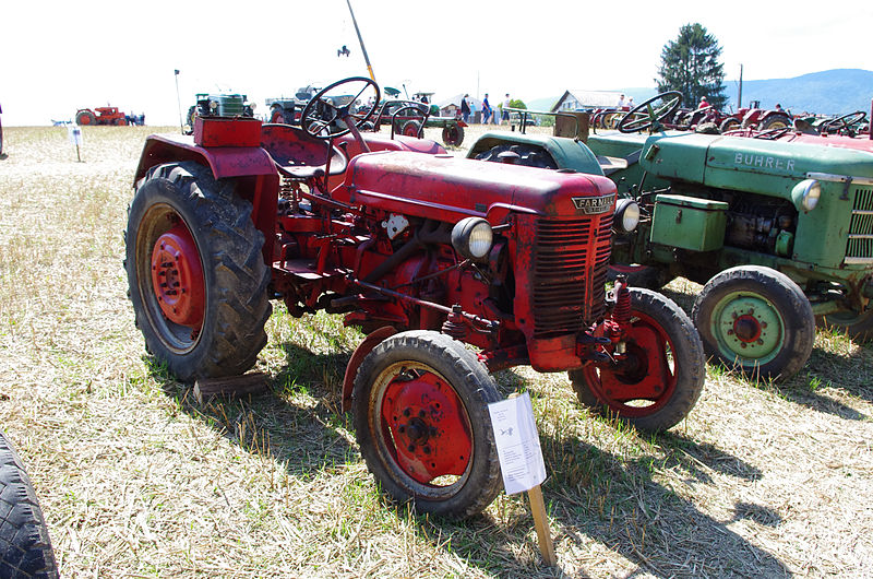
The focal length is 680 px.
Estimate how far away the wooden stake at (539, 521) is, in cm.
251.0
